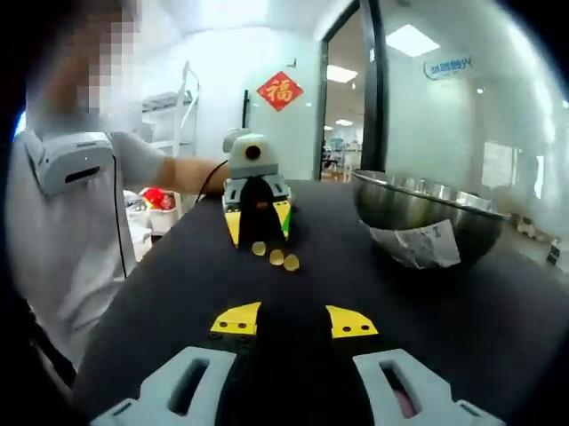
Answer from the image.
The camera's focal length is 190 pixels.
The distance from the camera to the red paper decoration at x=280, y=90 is 155.7 cm.
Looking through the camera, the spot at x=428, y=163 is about 55.1 cm away.
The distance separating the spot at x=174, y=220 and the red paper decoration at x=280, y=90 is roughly 163.0 cm.
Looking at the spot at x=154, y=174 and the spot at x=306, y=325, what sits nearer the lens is the spot at x=306, y=325.
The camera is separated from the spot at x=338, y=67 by 145.8 cm.
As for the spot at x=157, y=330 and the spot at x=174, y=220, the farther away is the spot at x=174, y=220.
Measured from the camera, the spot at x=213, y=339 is 5.8 cm away.
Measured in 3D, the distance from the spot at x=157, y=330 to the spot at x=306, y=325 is 10.0 cm.
